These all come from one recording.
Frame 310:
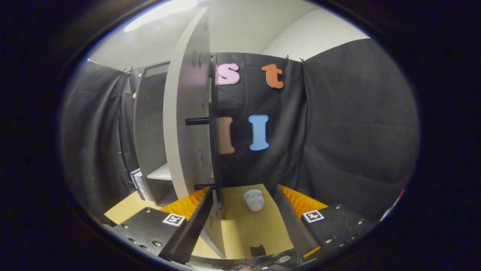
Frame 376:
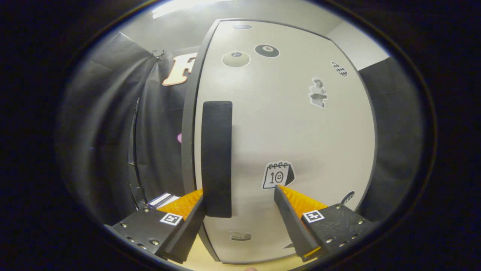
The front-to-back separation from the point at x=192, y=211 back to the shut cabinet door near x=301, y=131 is 3 in.
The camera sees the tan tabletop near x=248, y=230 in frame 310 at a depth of 18 in.
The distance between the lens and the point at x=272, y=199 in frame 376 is 6 in.
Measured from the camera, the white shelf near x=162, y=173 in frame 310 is 20 in away.
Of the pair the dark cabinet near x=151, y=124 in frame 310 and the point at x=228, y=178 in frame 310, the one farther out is the point at x=228, y=178 in frame 310.
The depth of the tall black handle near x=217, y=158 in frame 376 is 5 in.
